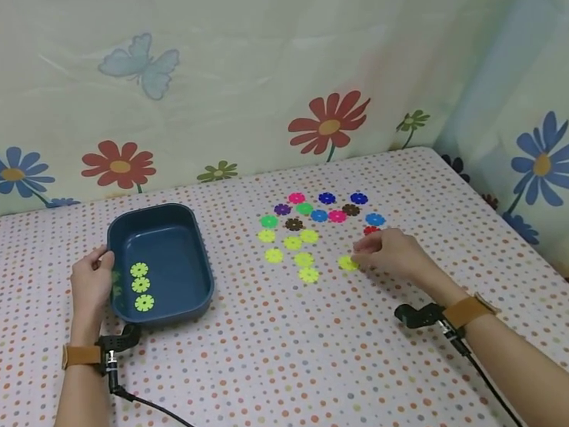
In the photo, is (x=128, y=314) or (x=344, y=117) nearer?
(x=128, y=314)

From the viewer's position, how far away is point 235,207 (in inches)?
29.84

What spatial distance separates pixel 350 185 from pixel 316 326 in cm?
34.8

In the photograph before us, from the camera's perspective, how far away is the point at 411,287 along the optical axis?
0.66 m

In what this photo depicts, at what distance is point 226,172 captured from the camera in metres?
0.80

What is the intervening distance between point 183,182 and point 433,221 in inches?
19.59

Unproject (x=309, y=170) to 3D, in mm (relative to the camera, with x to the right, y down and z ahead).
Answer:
(51, -107, 840)

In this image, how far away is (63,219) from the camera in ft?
2.37

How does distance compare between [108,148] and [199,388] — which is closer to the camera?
[199,388]

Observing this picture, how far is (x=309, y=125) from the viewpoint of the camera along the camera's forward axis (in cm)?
74.5

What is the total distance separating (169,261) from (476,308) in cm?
45.5

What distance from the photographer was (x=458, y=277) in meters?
0.68

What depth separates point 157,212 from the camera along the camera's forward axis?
0.69 metres

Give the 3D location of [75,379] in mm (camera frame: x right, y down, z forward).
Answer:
(-261, 235, 422)

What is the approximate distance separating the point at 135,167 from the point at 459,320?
60.0 cm

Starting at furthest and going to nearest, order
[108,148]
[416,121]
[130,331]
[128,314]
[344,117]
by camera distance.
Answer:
[416,121] > [344,117] > [108,148] > [128,314] > [130,331]

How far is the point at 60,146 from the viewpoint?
1.994 feet

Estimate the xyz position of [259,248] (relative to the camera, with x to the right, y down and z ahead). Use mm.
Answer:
(-49, 71, 691)

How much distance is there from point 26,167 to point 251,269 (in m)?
0.49

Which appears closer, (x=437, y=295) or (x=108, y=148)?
(x=437, y=295)

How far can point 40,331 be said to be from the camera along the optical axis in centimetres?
55.1

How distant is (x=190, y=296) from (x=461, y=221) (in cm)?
51.2

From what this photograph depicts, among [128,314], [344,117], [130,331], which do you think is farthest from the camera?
[344,117]
